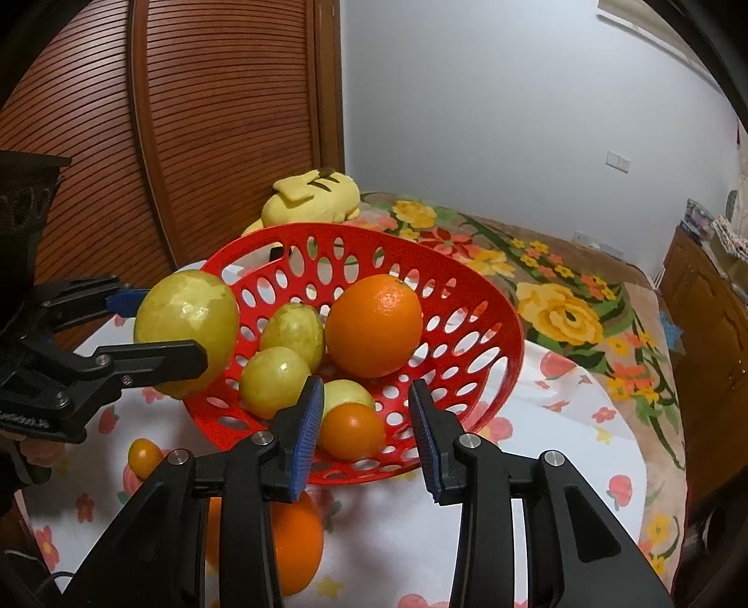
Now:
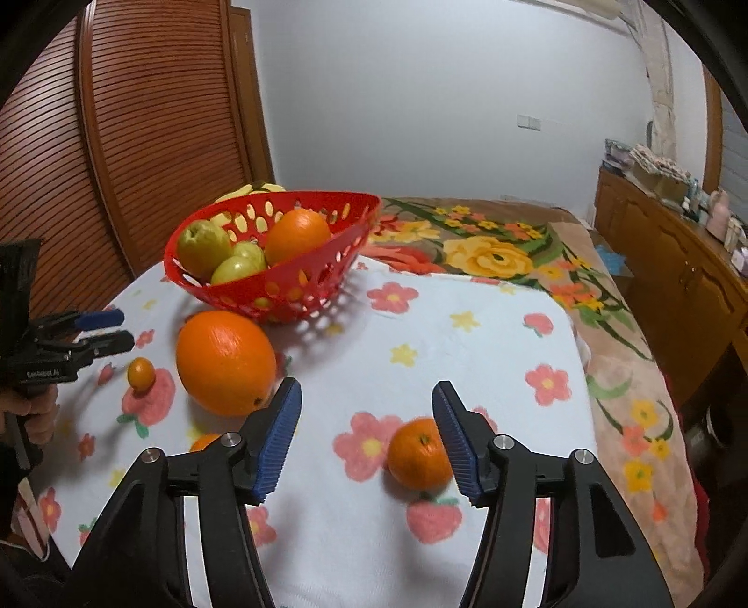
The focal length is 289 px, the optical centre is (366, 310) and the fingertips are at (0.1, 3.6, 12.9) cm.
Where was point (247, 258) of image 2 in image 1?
[298, 341]
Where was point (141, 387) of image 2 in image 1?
[145, 474]
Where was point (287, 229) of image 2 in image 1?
[363, 311]
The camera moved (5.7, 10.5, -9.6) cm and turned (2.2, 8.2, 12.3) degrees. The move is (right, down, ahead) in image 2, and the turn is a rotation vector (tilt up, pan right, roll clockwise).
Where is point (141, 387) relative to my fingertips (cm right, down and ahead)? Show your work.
Match in image 1: (145, 474)
Lens distortion: too large to triangulate
Estimated depth ≈ 21.9 cm
Right of the camera ≈ -22.7 cm
Down from the camera ≈ 7.9 cm
From the fingertips = (right, down, depth) − fingertips = (-22.7, 7.9, 21.9) − (0.1, 3.6, 12.9) = (-22.8, 4.3, 9.0) cm
Between the fingers? no
